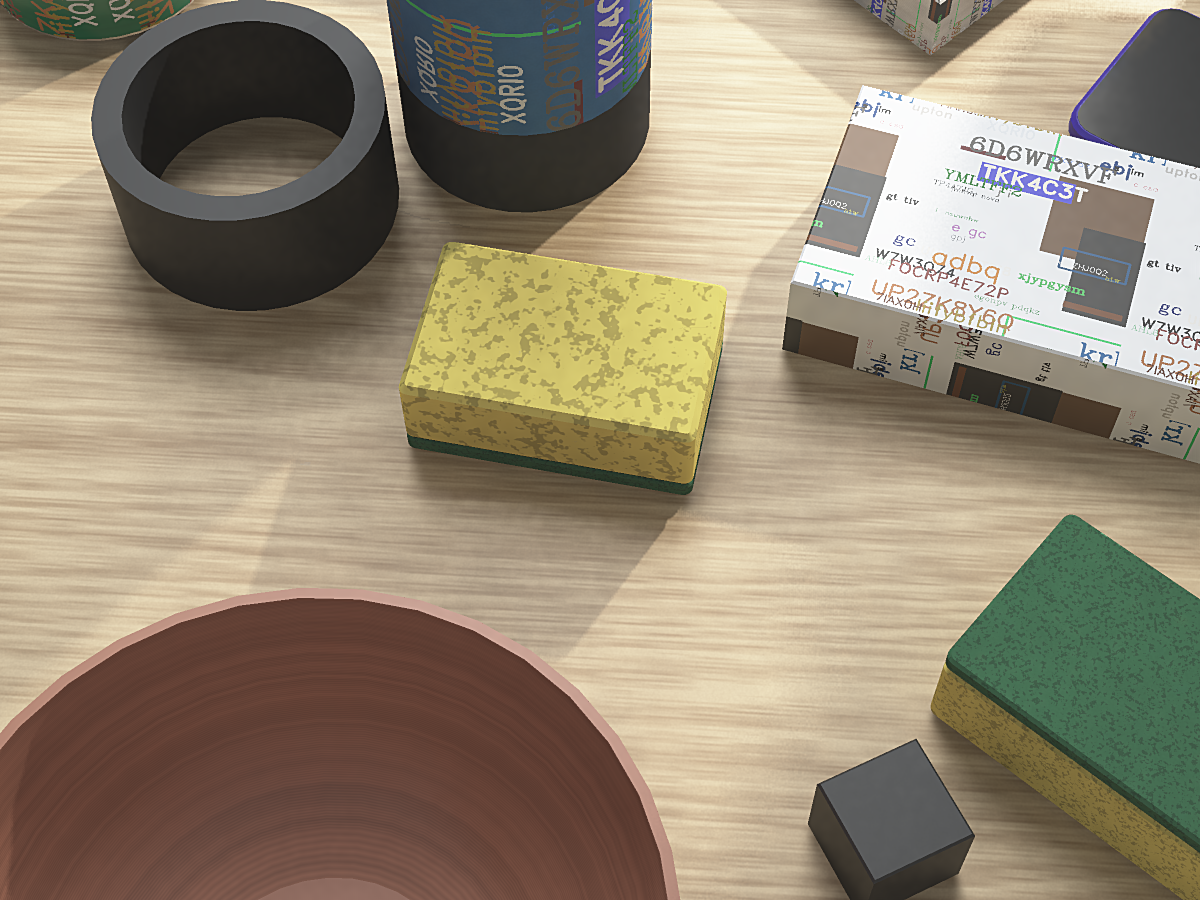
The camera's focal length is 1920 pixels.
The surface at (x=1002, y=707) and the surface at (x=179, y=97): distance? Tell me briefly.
Close to 34.7 cm.
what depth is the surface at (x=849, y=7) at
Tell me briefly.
71.4 cm or so.
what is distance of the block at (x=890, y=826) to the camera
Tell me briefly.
51.2 cm from the camera.
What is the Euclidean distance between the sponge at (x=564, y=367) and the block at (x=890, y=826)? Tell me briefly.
~17.1 cm
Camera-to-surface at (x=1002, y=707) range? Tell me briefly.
Roughly 52.8 cm from the viewpoint.
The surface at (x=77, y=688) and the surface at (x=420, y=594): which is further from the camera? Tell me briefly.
The surface at (x=420, y=594) is further.
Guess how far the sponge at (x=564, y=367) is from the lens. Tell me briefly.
Roughly 58.8 cm.
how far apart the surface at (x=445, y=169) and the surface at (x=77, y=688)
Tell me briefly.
The distance is about 24.1 cm.
